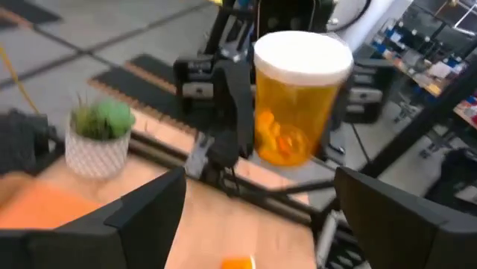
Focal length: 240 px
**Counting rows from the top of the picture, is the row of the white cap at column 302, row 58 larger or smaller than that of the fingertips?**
Smaller

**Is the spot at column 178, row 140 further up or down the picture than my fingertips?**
Up

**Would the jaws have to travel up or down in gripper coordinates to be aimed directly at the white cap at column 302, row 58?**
Up

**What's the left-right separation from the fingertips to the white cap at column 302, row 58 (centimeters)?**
Right by 1.8 cm

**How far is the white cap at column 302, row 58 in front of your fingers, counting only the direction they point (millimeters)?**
18 mm

